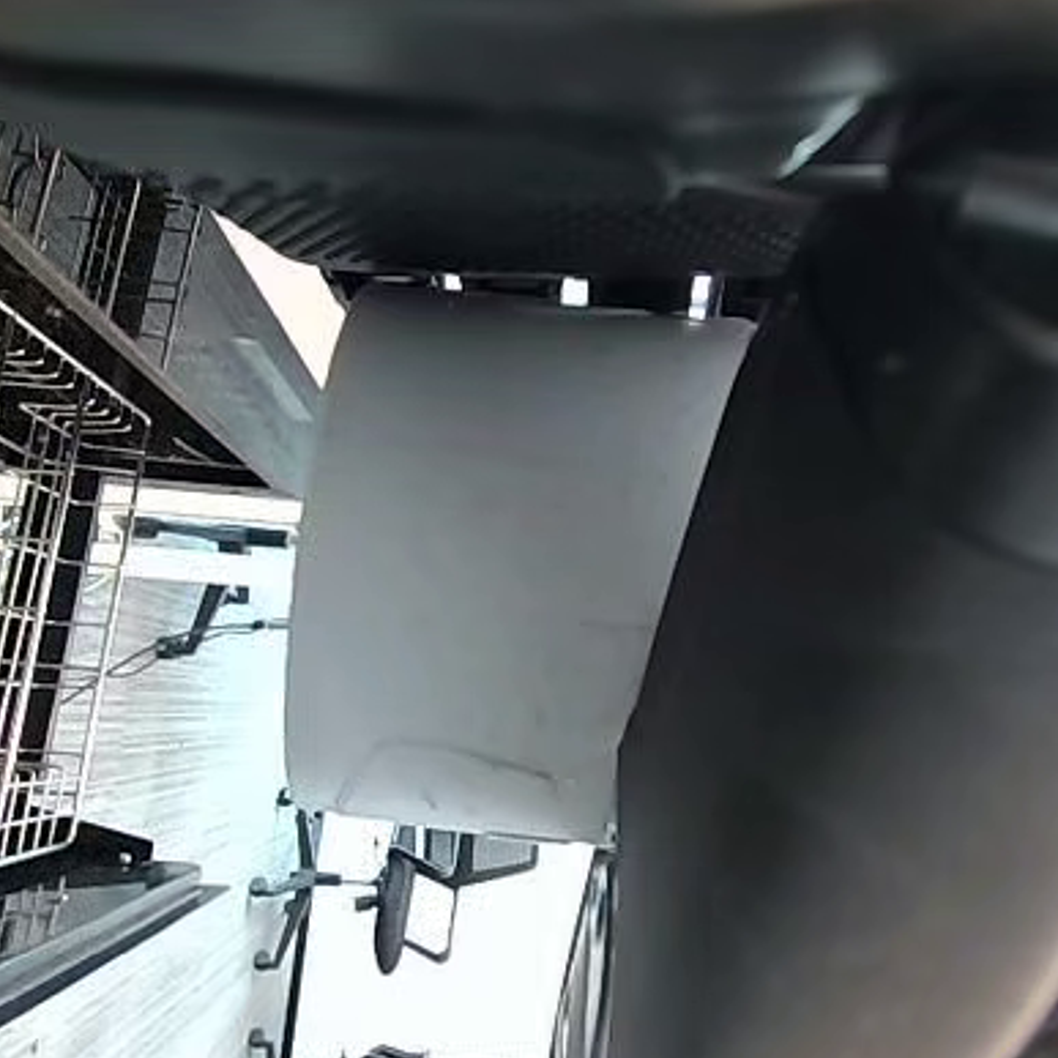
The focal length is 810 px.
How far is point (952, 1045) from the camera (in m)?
0.056
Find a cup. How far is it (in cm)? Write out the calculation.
Location: (485, 559)
Opposite edges: (428, 827), (551, 303)
Size in pixels = √((551 - 428)² + (827 - 303)²) = 538 px
True size ≈ 5.8 cm
Distance = focal length × true size / size in pixels = 810 × 5.8 / 538 = 8.7 cm
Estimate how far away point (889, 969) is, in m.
0.055
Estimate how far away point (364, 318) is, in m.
0.090
